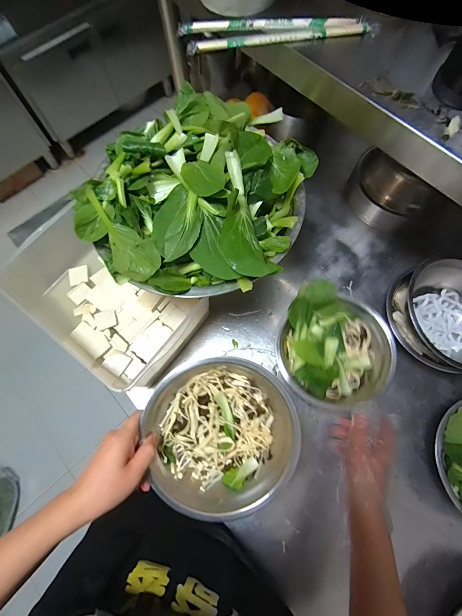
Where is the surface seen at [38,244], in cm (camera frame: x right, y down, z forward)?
(-34.0, -11.2, 52.3)

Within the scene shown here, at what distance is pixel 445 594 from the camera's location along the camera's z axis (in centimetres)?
42.4

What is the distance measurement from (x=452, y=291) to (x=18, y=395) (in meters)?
1.597

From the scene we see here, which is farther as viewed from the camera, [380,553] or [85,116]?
[85,116]

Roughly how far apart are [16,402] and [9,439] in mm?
151

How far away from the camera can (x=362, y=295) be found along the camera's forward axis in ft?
1.910

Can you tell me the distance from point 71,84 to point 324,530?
6.320ft

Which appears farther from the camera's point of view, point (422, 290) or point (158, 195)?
point (422, 290)

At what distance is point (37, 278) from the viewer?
555mm

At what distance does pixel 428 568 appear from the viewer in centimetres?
44.1

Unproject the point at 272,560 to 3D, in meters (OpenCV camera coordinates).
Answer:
(0.061, 0.374, 0.440)

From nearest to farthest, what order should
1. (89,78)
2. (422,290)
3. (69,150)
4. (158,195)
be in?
1. (158,195)
2. (422,290)
3. (89,78)
4. (69,150)

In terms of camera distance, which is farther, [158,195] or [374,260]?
[374,260]

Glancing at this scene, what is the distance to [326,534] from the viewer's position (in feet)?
1.573

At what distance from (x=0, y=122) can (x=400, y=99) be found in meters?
1.661

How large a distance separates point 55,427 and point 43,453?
0.107 m

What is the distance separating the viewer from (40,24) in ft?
3.807

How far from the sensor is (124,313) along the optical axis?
0.538 meters

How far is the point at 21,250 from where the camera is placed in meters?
0.509

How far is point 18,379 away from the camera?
1.311 m

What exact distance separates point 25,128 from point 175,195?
1.521 metres

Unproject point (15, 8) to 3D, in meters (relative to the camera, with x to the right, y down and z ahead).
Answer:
(-0.779, -1.083, 1.072)

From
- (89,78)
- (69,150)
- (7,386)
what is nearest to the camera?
(7,386)
